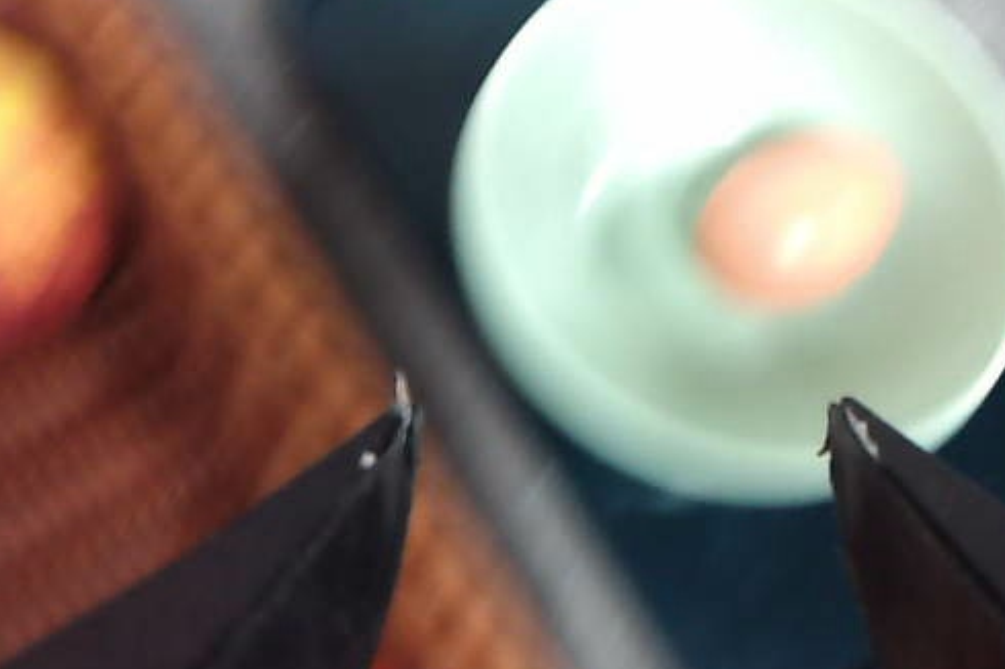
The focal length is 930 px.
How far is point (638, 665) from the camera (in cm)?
23.8
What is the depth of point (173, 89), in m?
0.205
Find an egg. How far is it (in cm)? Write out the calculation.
Position in the image: (800, 220)
Edge pixels: (726, 293), (878, 140)
Apparent span = √((878 − 726)² + (293 − 140)²) = 216 px
Actual span ≈ 6.1 cm
Depth = focal length × actual span ÷ apparent span = 930 × 6.1 ÷ 216 = 26.3 cm
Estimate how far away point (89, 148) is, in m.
0.210
